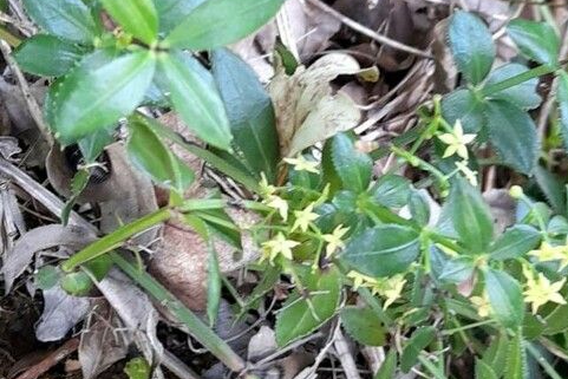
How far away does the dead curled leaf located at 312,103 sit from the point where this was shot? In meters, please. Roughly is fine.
0.31
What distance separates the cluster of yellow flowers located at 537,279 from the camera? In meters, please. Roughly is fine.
0.31
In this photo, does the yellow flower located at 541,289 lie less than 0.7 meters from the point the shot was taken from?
yes
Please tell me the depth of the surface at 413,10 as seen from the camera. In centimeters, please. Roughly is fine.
43
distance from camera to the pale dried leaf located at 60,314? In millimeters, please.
351
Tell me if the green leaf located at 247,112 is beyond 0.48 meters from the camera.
no
